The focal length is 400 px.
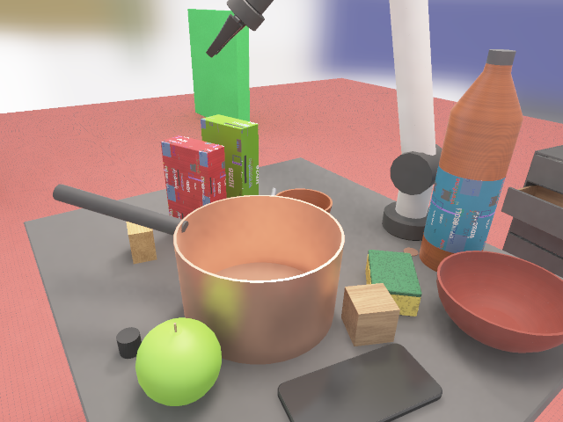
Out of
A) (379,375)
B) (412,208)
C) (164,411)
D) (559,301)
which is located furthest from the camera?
(412,208)

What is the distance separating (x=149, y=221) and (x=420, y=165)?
16.24 inches

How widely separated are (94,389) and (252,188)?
1.256 feet

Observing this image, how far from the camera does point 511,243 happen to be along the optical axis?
5.304 feet

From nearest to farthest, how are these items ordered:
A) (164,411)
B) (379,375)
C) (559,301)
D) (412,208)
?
(164,411) → (379,375) → (559,301) → (412,208)

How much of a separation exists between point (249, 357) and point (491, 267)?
0.350m

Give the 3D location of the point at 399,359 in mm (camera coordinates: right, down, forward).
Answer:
(131, 164, 440)

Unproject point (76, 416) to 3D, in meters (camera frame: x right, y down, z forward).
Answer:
(-0.568, 0.568, 1.097)

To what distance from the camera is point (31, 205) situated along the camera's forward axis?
221.4 centimetres

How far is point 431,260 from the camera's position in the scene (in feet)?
1.980

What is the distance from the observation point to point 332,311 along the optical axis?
47.7cm

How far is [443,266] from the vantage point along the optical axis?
1.702 feet

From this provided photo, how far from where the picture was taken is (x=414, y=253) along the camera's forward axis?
0.642 metres

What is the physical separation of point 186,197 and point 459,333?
43.3 centimetres

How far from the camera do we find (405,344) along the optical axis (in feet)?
1.544

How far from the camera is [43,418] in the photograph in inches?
42.84

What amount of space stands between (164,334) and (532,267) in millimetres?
461

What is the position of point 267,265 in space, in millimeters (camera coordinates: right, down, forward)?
(-21, 83, 598)

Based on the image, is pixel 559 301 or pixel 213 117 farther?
pixel 213 117

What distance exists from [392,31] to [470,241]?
1.090ft

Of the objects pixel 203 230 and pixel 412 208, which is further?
pixel 412 208

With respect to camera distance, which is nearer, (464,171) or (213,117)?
(464,171)

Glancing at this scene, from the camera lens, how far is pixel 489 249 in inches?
26.10
